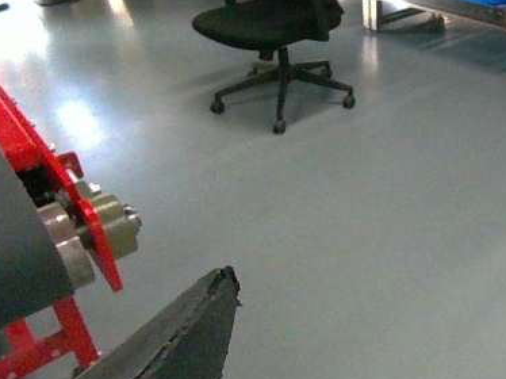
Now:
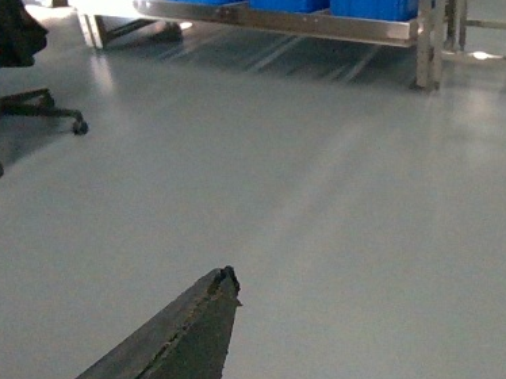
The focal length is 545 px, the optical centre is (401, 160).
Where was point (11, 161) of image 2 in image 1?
[292, 121]
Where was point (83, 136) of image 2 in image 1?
[350, 110]
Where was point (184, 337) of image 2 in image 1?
on the gripper
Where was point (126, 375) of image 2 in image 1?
on the gripper
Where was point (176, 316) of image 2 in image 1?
on the gripper
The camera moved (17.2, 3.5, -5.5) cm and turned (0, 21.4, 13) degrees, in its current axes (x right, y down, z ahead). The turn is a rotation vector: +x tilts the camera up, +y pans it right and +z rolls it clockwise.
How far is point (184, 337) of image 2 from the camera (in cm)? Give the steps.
In image 1: it moves with the camera, so can't triangulate
Depth ≈ 7.9 cm
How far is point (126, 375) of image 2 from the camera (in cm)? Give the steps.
In image 1: it moves with the camera, so can't triangulate
Depth ≈ 7.1 cm
